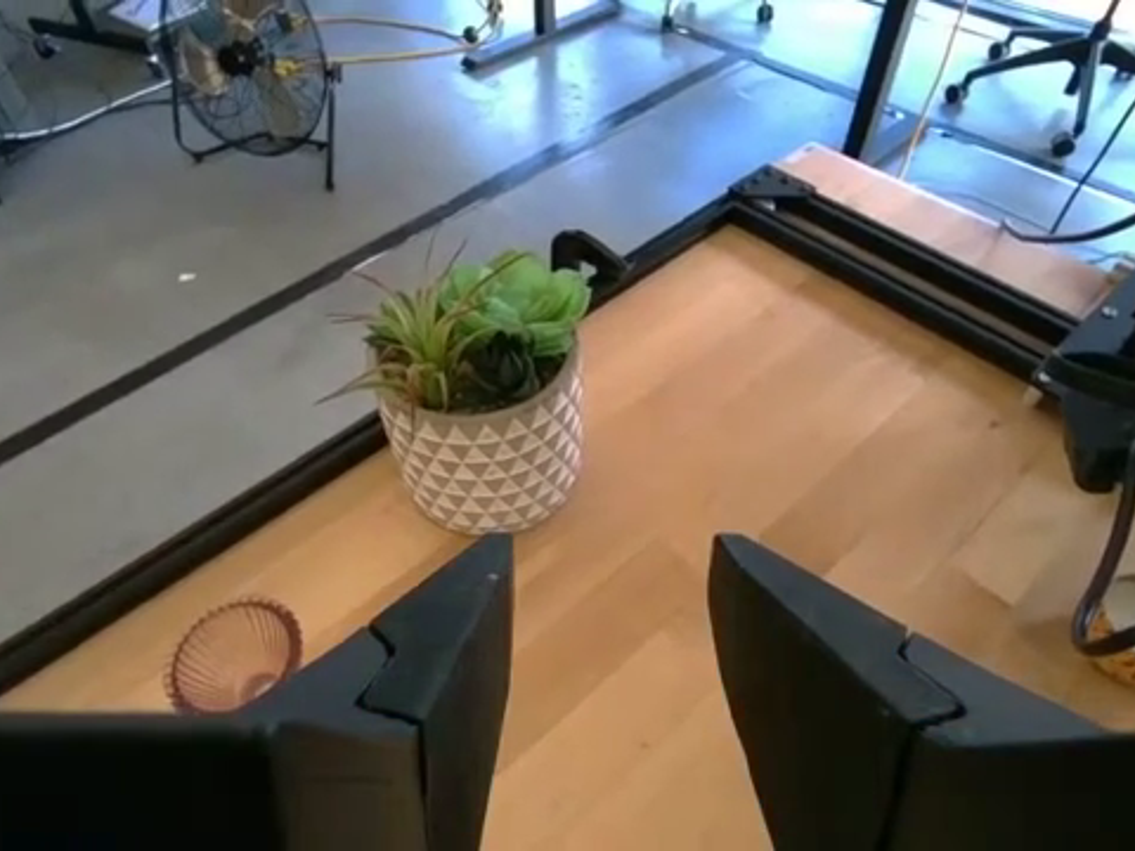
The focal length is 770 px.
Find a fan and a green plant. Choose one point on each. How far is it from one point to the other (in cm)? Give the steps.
Fan: pixel (249, 57), depth: about 226.8 cm
Green plant: pixel (462, 346), depth: about 42.6 cm
Gap across the image: about 135.2 cm
Depth gap = 226.8 - 42.6 = 184.2 cm
Total distance = sqrt(gap across the image^2 + depth gap^2) = sqrt(135.2^2 + 184.2^2) = 228.5 cm
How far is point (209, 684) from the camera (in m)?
0.39
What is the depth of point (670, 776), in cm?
42.0
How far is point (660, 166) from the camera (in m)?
2.44
